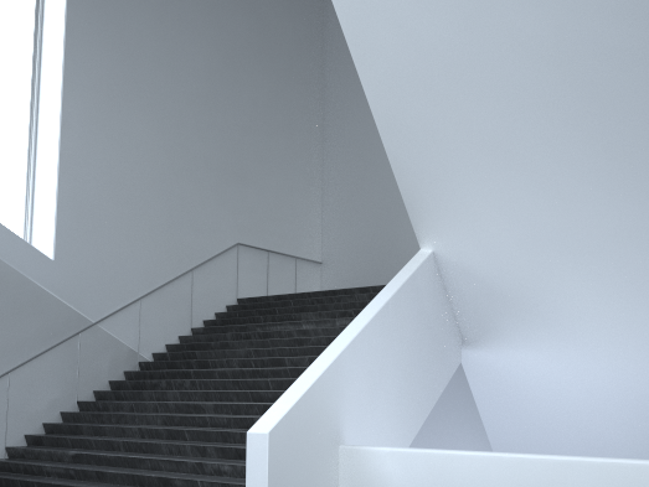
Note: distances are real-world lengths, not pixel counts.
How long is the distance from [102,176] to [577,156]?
901cm

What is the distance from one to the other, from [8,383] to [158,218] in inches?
180

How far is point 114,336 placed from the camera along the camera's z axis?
725 inches

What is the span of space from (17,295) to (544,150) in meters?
8.39

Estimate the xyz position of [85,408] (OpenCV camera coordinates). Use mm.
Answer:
(-3797, 2615, 17400)

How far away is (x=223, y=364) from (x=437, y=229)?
434cm

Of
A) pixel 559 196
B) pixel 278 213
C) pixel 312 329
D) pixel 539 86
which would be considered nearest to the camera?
pixel 539 86

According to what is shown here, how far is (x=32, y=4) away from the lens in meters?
18.0

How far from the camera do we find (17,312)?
54.2ft

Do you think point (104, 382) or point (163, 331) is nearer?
point (104, 382)

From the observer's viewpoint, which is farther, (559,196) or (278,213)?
(278,213)

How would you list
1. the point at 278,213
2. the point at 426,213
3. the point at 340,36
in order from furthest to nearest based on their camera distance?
1. the point at 340,36
2. the point at 278,213
3. the point at 426,213

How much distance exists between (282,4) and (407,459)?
14.9 m

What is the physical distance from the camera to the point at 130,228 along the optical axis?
1895 cm

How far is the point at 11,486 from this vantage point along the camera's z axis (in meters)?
14.5

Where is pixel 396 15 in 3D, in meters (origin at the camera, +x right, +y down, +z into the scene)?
(0.80, -2.55, 12.27)

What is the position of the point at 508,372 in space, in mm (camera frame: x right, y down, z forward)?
(2821, 1983, 16998)

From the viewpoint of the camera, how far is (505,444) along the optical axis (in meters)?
19.1

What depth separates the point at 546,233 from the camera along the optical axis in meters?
13.6

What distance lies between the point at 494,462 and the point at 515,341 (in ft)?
19.5

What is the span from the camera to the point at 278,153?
2343 centimetres

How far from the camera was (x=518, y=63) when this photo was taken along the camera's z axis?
11.6 m

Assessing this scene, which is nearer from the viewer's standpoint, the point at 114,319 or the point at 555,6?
the point at 555,6
